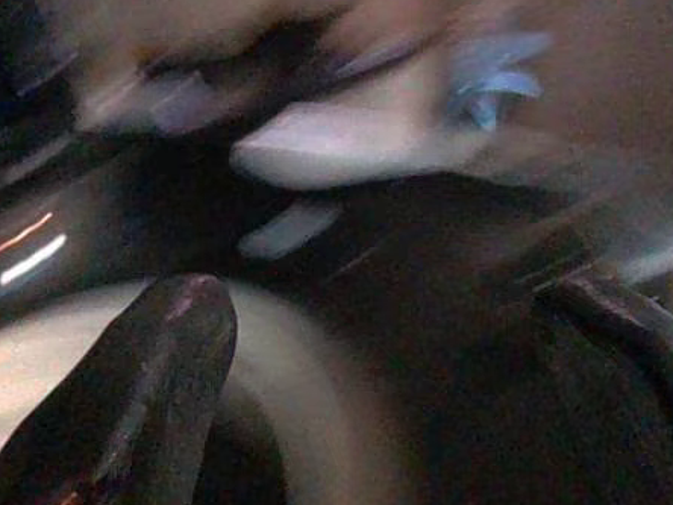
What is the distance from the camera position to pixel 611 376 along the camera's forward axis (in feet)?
0.262

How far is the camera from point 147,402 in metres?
0.067

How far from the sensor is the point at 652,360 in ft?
0.238

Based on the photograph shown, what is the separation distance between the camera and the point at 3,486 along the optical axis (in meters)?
0.060

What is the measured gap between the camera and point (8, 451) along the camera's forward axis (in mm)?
63

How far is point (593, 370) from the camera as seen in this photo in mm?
85

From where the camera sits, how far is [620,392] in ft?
0.255
